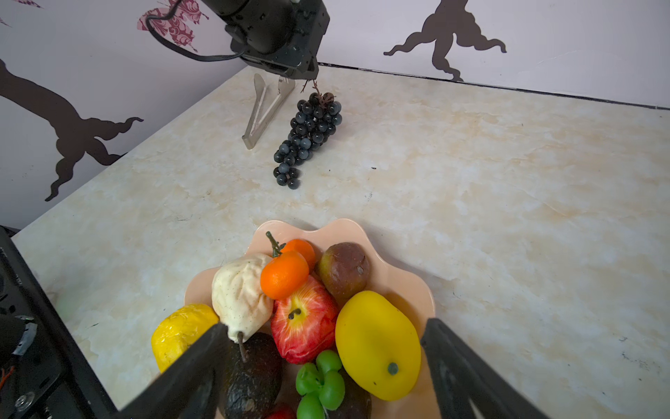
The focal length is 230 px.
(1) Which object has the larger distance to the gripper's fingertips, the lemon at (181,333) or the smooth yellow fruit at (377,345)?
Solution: lemon
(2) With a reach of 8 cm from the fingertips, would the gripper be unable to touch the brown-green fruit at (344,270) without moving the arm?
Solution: yes
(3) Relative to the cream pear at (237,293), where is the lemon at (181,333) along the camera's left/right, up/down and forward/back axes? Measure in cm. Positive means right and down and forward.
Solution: -4.0, 2.5, -1.3
